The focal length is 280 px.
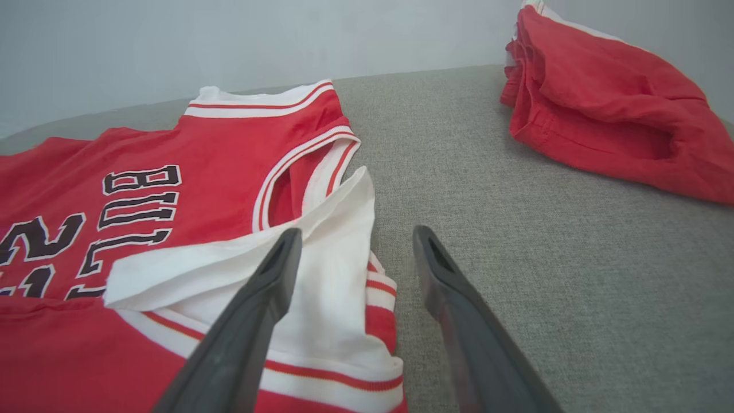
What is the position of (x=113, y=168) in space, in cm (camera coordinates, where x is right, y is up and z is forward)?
(-18.3, 2.5, 19.8)

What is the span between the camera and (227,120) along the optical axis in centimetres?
22.4

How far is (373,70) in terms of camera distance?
463 millimetres

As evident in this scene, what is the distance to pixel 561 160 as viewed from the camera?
16.9cm

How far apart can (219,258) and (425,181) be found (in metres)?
0.119

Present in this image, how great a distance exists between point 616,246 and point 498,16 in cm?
42.3

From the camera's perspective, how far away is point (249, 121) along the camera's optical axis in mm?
217

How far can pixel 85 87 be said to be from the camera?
0.486 metres

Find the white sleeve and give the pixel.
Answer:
(321, 270)

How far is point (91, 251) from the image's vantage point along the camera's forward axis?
0.153 metres

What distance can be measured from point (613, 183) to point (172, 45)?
1.927 ft

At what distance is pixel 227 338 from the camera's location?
63mm

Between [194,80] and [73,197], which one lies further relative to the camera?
[194,80]

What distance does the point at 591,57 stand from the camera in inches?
7.04

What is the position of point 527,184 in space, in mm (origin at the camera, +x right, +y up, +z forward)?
(94, 11, 163)

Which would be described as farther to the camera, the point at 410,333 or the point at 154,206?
the point at 154,206

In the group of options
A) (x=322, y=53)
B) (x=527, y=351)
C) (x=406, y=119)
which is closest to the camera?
(x=527, y=351)

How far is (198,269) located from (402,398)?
0.102m
